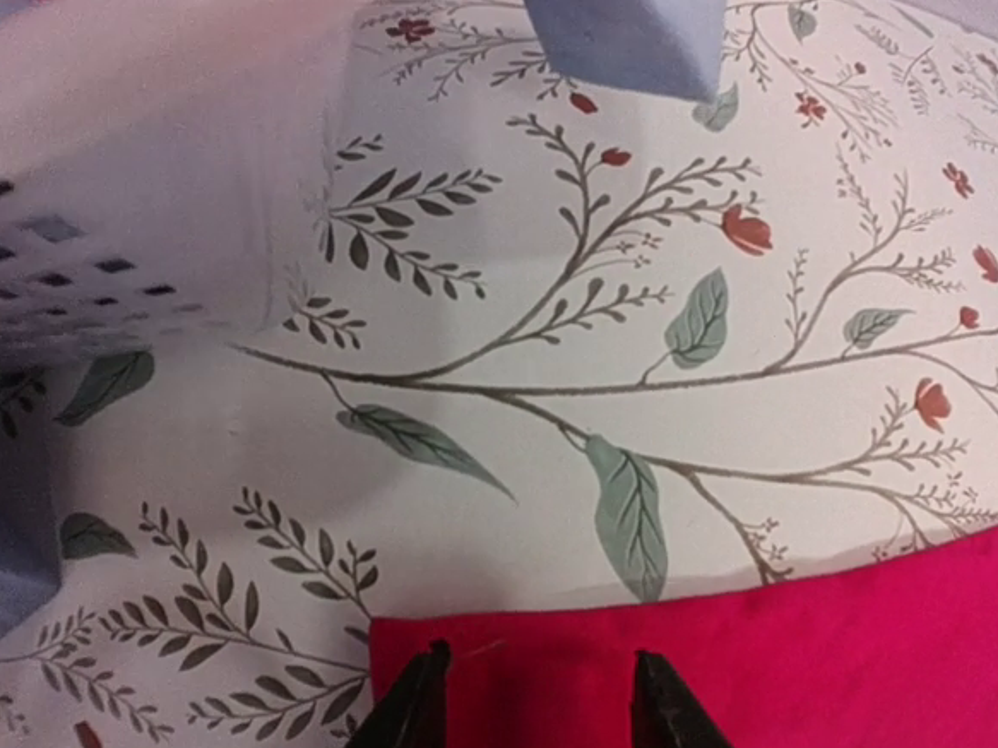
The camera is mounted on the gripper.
[INFO] TCP correction for the red cloth at [925, 676]: Right 9.8 cm; down 2.9 cm.
[INFO] camera depth of the red cloth at [925, 676]: 11.3 cm.
